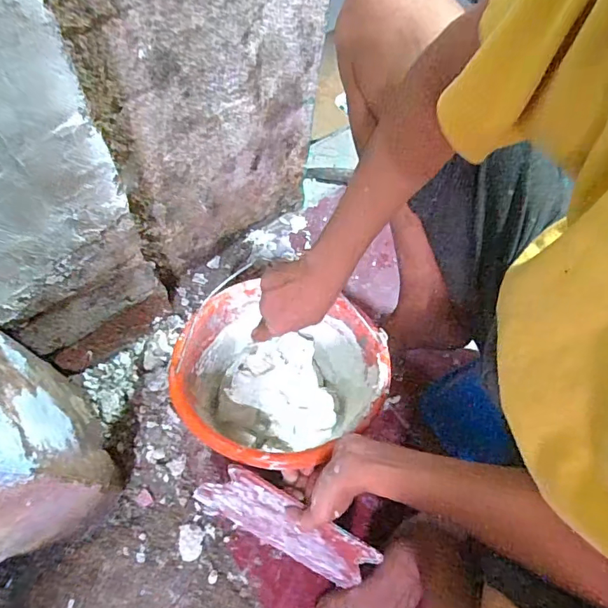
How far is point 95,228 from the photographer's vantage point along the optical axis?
469 mm

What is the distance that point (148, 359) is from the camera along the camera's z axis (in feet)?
2.263

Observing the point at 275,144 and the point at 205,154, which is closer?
the point at 205,154

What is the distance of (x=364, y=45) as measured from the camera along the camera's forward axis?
1.493ft

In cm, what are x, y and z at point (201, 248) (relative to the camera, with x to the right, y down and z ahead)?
(-16.0, -8.6, 73.1)

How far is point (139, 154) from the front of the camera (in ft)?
1.627

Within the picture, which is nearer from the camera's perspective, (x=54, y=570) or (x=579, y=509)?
(x=579, y=509)

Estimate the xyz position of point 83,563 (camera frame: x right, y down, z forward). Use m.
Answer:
(-0.278, 0.328, 0.593)

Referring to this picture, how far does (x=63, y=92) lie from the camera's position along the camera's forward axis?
337 millimetres

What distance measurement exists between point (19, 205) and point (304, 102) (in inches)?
14.62

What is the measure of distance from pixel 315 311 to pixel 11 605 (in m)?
0.532

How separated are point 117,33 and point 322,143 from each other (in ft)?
1.837

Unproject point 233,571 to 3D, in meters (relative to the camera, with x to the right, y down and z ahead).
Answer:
(-0.090, 0.342, 0.601)

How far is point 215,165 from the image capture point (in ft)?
1.947

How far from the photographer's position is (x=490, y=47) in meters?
0.272

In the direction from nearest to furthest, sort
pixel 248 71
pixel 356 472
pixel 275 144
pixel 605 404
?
pixel 605 404 < pixel 356 472 < pixel 248 71 < pixel 275 144

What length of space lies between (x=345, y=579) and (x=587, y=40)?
56.1 cm

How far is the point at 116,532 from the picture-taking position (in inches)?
23.84

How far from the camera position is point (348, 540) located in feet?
1.561

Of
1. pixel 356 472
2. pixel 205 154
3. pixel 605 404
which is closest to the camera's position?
pixel 605 404

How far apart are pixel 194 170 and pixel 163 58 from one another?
0.161 metres

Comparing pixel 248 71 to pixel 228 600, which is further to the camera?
pixel 228 600

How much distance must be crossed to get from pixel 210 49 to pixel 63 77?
0.556ft
